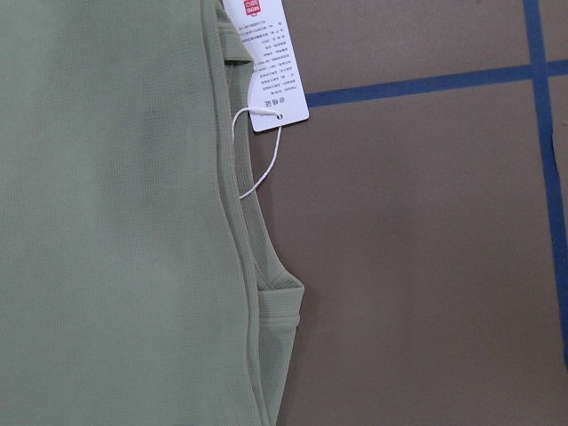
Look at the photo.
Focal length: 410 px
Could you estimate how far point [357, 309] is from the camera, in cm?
27.8 cm

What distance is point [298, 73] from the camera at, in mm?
284 mm

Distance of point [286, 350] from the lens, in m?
0.280 m

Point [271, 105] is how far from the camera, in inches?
11.2 in

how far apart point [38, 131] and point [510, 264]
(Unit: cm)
34.1 cm

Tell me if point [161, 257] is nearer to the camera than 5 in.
no

